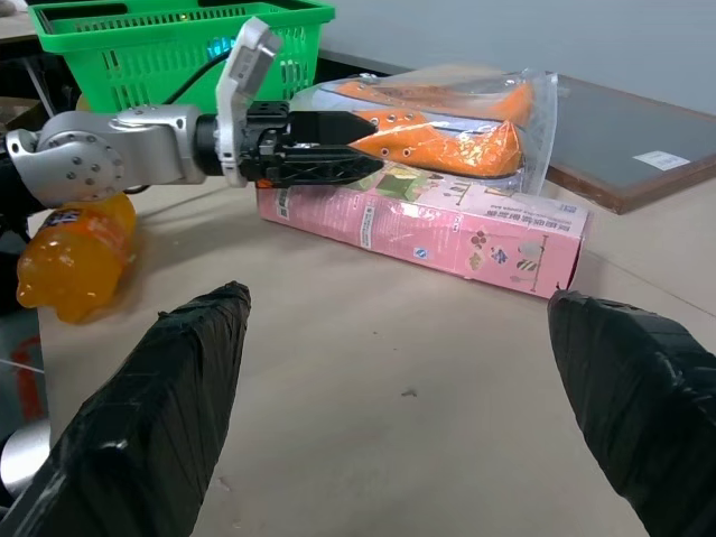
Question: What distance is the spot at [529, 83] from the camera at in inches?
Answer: 18.2 in.

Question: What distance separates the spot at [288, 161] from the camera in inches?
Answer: 12.9 in.

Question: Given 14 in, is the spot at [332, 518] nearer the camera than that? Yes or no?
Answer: Yes.

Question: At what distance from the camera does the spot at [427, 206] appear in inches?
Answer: 12.9 in.

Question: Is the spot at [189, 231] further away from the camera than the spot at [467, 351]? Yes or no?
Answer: Yes.

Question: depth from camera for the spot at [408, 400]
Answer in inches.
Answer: 9.7 in.

